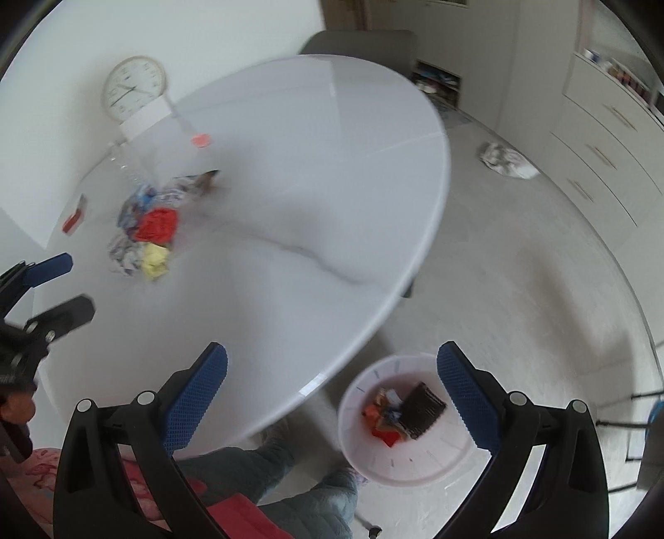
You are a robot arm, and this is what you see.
Is it point (x=411, y=242) or the white waste basket at (x=374, y=469) that's closer to the camera?
Answer: Point (x=411, y=242)
What's the range from the camera to the dark box at (x=423, y=411)?
Answer: Around 49.8 centimeters
dist the dark box at (x=423, y=411) to point (x=297, y=372)?
Answer: Around 43.5 centimeters
Is point (x=501, y=278) or is point (x=297, y=372) the farther one from the camera?
Answer: Point (x=501, y=278)
depth of point (x=317, y=420)
Answer: Around 83.2 centimeters
How far does point (x=358, y=266) lie from the point of view of this shot?
Answer: Around 25.3 centimeters
what depth is point (x=362, y=142) at
Answer: Around 34.6 centimeters
How far does point (x=226, y=237) lie from the point of view of this shot?
Answer: Around 29.7 centimeters
